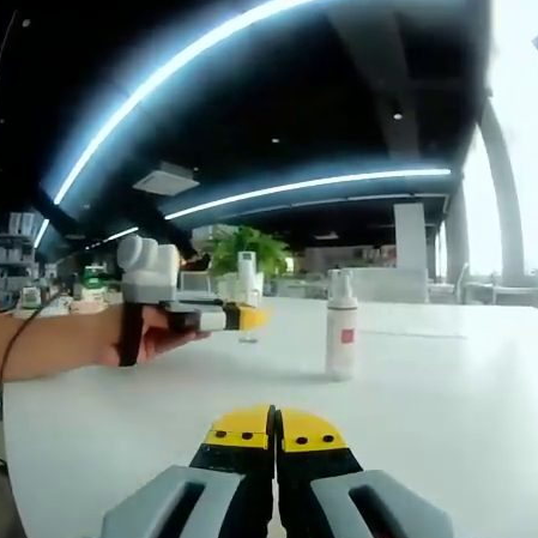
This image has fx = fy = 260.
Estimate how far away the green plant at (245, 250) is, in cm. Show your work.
True size ≈ 29.0 cm
Edges: (212, 249), (287, 252)
Apparent size = √((287 − 212)² + (252 − 249)²) = 75 px
Distance from the camera = focal length × true size ÷ apparent size = 260 × 29.0 ÷ 75 = 100.5 cm
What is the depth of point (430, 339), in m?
0.421
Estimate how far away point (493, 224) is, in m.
1.994
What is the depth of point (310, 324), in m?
0.632
